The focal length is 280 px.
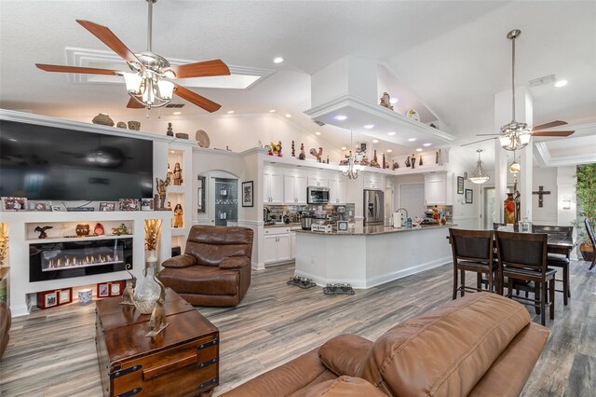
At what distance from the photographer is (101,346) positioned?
6.57 feet

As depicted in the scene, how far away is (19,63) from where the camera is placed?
2963 millimetres

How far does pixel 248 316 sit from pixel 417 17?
12.6ft

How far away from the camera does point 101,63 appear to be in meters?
3.34

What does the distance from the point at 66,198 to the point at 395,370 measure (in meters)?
4.85

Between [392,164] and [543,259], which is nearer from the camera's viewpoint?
[543,259]

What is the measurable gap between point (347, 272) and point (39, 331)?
3.91 m

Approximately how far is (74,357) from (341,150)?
7.46 m

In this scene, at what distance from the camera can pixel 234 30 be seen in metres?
2.86

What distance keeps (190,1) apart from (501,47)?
407cm

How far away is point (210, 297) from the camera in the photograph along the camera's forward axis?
3.51 m

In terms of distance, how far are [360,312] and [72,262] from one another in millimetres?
4059

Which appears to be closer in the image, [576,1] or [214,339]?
[214,339]

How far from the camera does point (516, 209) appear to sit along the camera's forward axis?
13.4 feet

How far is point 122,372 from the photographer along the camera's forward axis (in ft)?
5.22

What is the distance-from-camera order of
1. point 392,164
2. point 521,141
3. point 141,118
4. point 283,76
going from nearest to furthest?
point 521,141
point 283,76
point 141,118
point 392,164

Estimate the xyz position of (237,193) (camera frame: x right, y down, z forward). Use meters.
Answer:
(-1.45, -0.12, 6.61)

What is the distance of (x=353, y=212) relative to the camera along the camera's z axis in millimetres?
8320

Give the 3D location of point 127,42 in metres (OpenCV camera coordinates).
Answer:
(-1.76, -1.60, 2.87)

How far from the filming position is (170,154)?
5602mm

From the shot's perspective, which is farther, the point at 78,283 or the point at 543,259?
the point at 78,283

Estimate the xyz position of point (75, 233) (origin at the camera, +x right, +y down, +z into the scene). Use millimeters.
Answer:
(-3354, 527, 4211)

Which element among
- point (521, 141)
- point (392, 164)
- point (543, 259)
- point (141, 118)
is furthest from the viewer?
point (392, 164)
